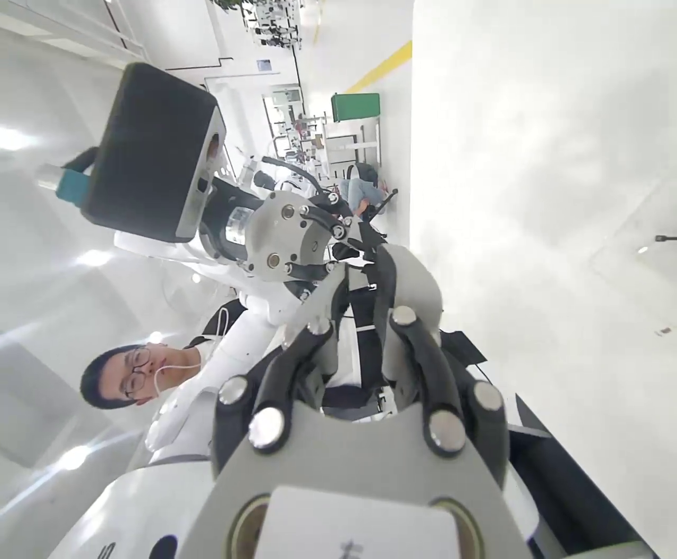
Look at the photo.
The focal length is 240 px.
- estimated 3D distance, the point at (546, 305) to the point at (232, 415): 33.2 centimeters
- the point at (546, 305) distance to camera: 27.7 centimeters
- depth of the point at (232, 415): 6.4 centimeters
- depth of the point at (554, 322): 27.1 centimeters
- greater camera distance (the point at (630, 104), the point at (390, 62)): the point at (390, 62)
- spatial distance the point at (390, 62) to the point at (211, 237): 266.2 centimeters
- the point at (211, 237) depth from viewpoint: 18.8 centimeters
